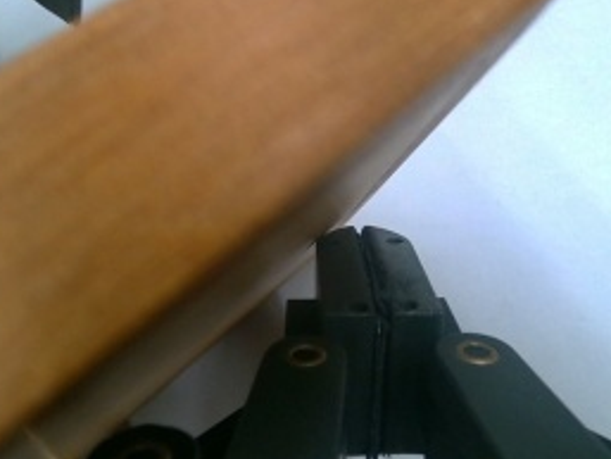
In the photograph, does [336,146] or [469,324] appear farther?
[469,324]

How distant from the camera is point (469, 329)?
142 mm

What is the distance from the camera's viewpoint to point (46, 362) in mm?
41

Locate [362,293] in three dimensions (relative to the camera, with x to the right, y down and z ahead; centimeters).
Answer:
(0.9, 1.0, 7.9)

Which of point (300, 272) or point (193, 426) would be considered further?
point (300, 272)

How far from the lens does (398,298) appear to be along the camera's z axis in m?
0.077

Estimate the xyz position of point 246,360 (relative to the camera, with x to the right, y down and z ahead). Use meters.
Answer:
(-0.016, 0.036, 0.144)

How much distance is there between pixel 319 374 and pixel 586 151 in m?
0.145

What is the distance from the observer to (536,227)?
0.156m

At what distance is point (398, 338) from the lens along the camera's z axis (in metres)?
0.074

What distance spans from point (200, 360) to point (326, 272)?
0.240ft

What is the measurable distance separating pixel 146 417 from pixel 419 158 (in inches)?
4.53

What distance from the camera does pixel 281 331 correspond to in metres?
0.141

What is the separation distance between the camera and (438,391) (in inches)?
2.67

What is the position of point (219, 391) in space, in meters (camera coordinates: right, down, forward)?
(-0.023, 0.044, 0.140)

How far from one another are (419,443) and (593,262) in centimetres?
10.0

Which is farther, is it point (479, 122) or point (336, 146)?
point (479, 122)

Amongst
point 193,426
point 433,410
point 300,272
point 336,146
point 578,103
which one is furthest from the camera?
point 578,103

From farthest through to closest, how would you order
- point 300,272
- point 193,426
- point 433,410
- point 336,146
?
point 300,272 → point 193,426 → point 433,410 → point 336,146

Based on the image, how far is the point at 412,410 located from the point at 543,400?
22mm

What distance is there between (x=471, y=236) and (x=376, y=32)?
0.117 metres

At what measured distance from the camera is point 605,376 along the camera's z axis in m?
0.132

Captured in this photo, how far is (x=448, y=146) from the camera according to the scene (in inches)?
6.88
